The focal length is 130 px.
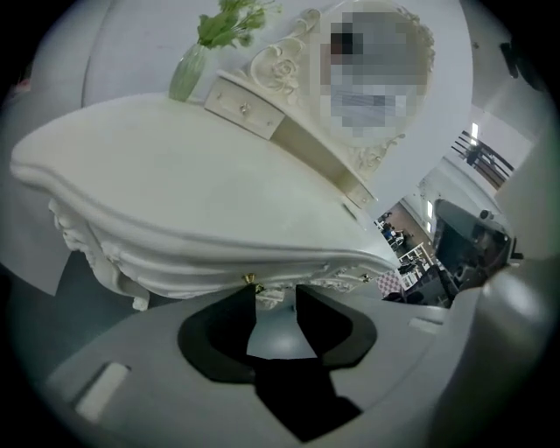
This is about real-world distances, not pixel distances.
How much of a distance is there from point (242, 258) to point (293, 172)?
0.214 metres

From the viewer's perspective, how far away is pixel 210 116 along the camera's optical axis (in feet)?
0.677

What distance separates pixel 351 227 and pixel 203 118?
0.355 metres

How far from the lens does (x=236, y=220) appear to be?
94mm

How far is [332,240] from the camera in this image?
0.162m

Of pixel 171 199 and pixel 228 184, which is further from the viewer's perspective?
pixel 228 184

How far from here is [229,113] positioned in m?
0.236

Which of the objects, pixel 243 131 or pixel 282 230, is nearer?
pixel 282 230

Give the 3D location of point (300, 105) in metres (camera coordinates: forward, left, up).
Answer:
(0.336, -0.067, 0.372)

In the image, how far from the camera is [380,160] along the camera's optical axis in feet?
1.711

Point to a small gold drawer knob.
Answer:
(248, 280)

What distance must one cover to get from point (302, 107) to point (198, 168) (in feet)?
1.399

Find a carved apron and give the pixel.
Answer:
(175, 267)

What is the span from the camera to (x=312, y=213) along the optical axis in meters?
0.179

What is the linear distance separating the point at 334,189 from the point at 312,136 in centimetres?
19.3

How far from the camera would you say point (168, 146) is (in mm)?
94

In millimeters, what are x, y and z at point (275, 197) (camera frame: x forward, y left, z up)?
(147, 5, 29)

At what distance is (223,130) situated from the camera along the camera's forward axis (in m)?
0.192

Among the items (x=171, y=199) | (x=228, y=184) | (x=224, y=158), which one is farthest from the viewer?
(x=224, y=158)
